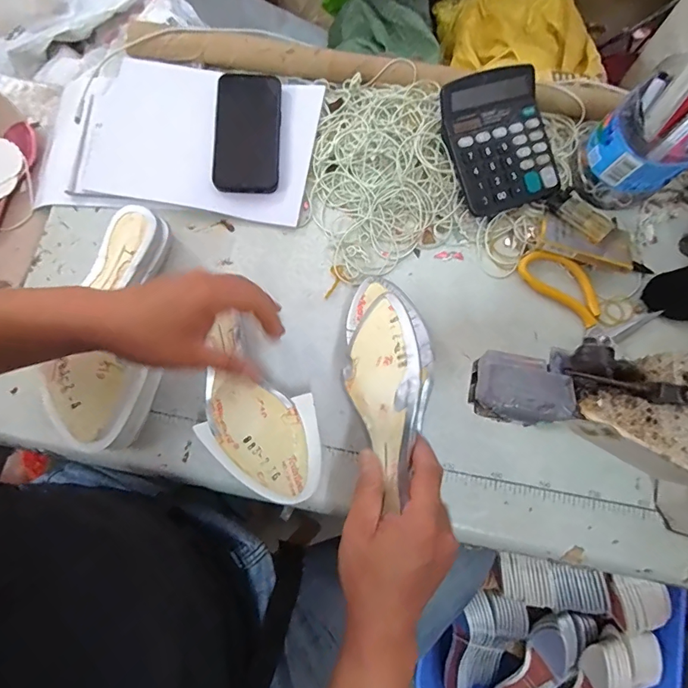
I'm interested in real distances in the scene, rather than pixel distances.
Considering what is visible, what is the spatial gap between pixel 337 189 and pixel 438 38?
0.67m

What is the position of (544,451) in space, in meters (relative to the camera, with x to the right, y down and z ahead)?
(0.209, 0.112, 0.453)

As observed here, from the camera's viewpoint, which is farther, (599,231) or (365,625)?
(599,231)

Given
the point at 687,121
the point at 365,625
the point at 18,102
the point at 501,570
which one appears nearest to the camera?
the point at 365,625

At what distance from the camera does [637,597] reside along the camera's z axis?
880 millimetres

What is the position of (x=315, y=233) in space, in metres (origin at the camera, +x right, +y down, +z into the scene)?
(-0.033, -0.128, 0.505)

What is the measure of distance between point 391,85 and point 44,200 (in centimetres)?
43.8

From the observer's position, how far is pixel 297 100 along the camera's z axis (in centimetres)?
53.0

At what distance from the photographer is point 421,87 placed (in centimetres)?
51.1

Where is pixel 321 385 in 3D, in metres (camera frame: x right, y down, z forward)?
(-0.024, 0.045, 0.472)

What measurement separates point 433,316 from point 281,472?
23.3 centimetres

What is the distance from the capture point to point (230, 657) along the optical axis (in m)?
0.36

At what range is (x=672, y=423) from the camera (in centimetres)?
28.0

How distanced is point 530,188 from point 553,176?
33 millimetres

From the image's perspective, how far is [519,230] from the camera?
1.631 feet

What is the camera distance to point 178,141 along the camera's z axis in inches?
22.06

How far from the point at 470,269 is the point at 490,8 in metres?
0.66

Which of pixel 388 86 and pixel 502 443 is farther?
pixel 388 86

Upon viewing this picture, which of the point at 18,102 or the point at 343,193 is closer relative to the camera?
the point at 343,193

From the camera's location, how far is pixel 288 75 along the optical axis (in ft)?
1.78

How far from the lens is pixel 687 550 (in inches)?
16.83

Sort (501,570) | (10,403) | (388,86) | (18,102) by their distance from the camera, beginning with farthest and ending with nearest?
(501,570) > (18,102) > (388,86) > (10,403)

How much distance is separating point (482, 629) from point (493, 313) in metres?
0.81
